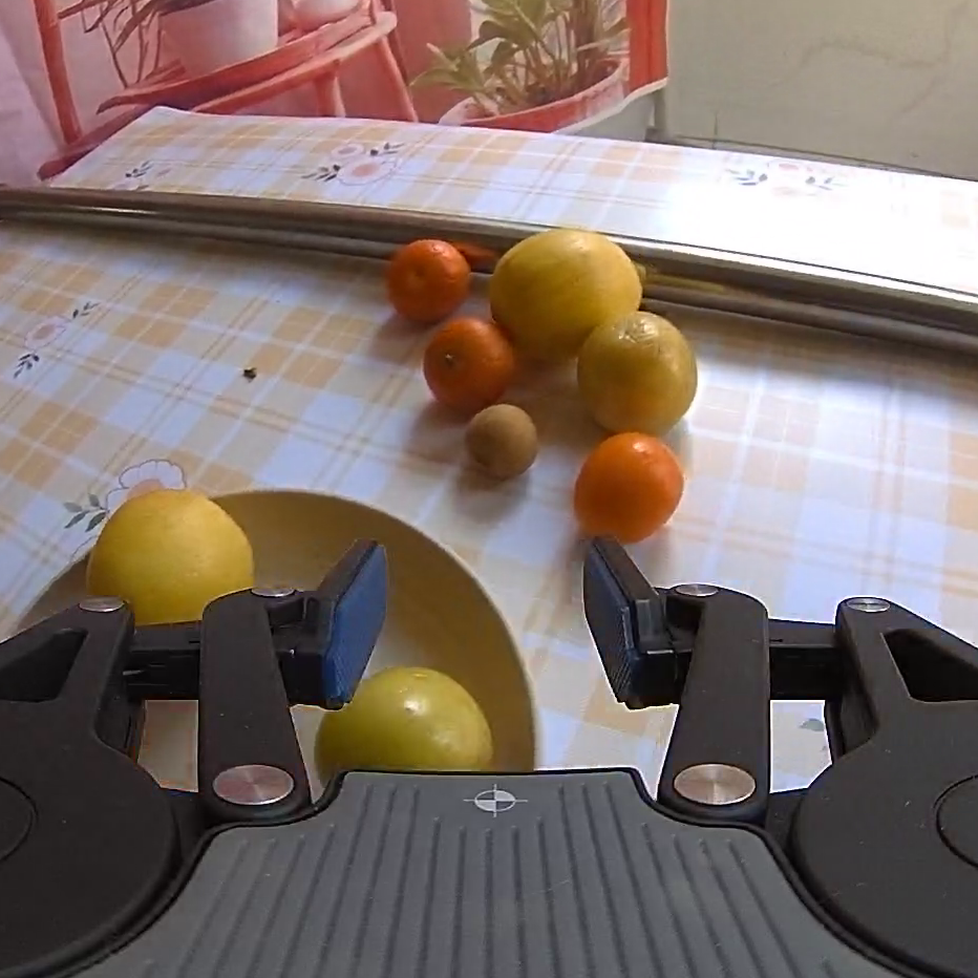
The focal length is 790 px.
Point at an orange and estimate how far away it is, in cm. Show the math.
Pixel: (629, 488)
Opposite edges: (578, 474), (679, 501)
Size in pixels = sqrt((679 - 578)^2 + (501 - 474)^2) = 105 px
True size: about 3.5 cm
Depth = focal length * true size / size in pixels = 790 * 3.5 / 105 = 26.3 cm
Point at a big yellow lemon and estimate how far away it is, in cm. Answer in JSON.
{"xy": [168, 549], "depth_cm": 22.7}
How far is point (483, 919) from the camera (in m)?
0.044
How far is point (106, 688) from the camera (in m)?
0.069
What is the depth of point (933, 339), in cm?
29.8
